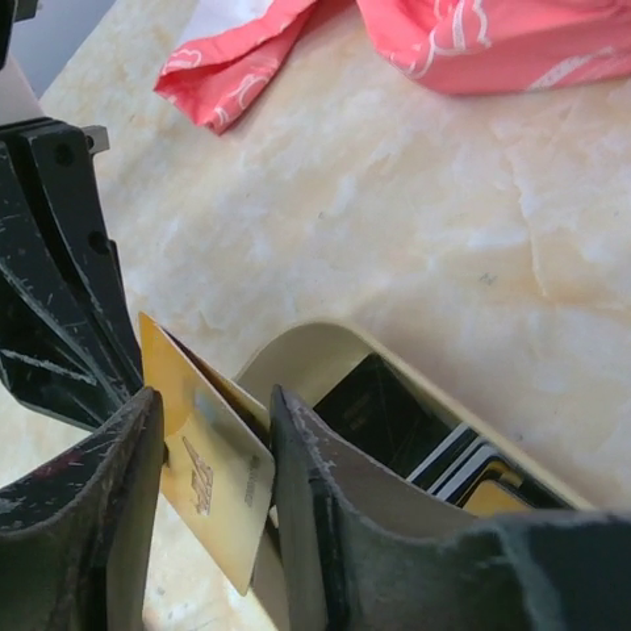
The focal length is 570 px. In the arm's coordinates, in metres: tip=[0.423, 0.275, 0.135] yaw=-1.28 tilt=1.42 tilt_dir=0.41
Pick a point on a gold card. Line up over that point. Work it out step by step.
Gold card: at (220, 466)
Going straight down, the gripper lands at: (217, 398)
Offset right in the image ≈ -0.012 m
Offset up in the image ≈ -0.012 m
Image right, in the arm's axes = (cos(yaw), sin(yaw)) = (cos(-1.28), sin(-1.28)) = (0.287, -0.958)
Image up, in the arm's axes = (-sin(yaw), cos(yaw)) = (0.958, 0.287)
Move = offset right × image right + offset up × image up = -0.012 × (0.287, -0.958) + (-0.012) × (0.958, 0.287) = (-0.015, 0.008) m
New position = tip + move = (0.423, 0.275) + (-0.015, 0.008) = (0.408, 0.283) m
Distance to move = √((-0.015)² + 0.008²) = 0.017 m
Lined up already (within 0.02 m)? 0.017 < 0.02, so yes
